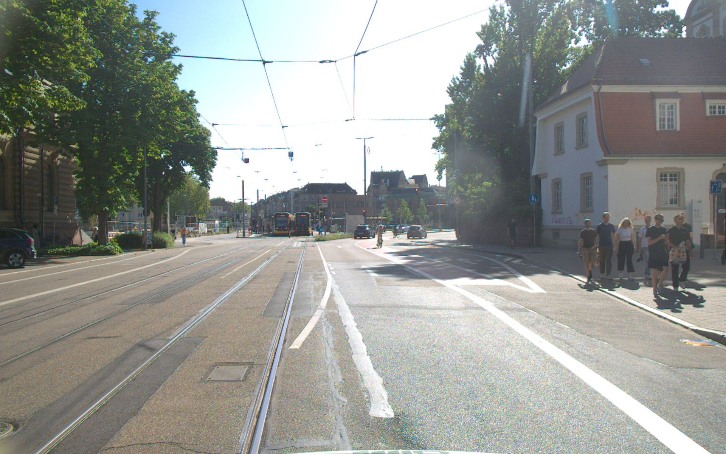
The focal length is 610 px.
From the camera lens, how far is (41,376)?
6425mm

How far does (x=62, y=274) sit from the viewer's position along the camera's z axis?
71.0 ft

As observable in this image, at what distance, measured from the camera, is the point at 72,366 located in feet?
22.3

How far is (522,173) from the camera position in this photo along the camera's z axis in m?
46.3

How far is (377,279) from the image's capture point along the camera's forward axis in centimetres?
1738

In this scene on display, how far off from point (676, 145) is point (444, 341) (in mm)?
26195

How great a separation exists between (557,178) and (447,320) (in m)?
27.8

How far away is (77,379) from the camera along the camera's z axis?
6.19m

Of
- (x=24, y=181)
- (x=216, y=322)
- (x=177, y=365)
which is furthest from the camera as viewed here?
(x=24, y=181)

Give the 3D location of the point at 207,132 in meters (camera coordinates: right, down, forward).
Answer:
(-12.64, -6.80, 47.87)

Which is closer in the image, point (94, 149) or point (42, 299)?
point (42, 299)

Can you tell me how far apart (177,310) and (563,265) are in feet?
51.9

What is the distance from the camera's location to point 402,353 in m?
7.36

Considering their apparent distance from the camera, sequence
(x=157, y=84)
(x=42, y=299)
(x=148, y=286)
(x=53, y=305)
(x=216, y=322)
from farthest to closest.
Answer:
(x=157, y=84)
(x=148, y=286)
(x=42, y=299)
(x=53, y=305)
(x=216, y=322)

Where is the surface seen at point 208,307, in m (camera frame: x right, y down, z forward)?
(-3.06, 1.53, 11.68)

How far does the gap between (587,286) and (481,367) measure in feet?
34.7

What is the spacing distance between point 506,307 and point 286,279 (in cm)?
773

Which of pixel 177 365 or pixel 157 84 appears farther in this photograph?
pixel 157 84

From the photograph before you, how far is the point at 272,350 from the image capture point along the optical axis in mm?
7577

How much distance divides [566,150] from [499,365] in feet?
97.9

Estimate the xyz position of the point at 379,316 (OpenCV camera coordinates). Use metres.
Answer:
(0.17, 1.50, 10.36)

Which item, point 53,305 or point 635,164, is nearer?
point 53,305

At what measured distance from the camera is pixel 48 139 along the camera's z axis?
3366cm
